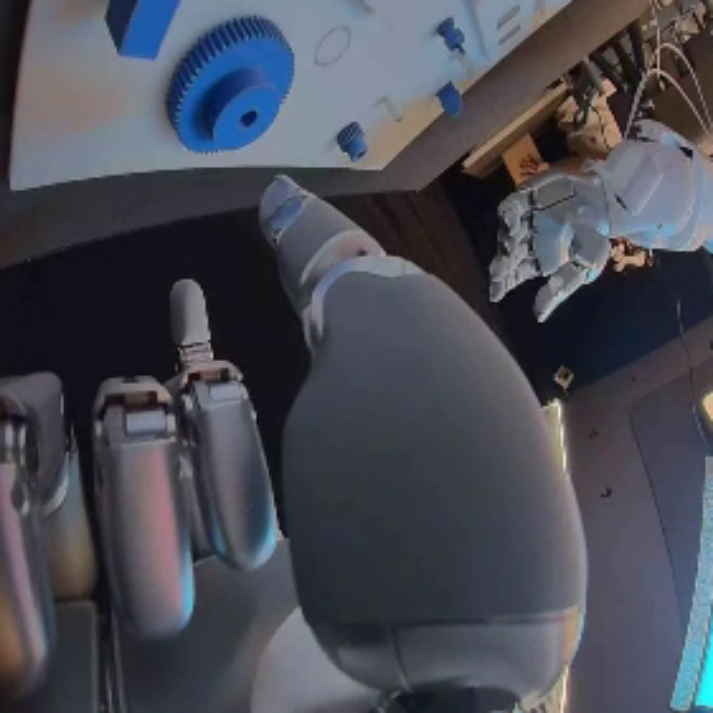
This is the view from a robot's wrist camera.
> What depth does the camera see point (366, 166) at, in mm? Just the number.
373
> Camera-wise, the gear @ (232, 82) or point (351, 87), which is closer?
gear @ (232, 82)
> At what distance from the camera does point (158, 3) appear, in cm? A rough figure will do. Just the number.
6
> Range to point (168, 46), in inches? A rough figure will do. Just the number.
4
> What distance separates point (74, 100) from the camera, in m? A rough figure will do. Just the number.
0.08
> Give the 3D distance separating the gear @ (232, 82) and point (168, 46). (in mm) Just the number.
28
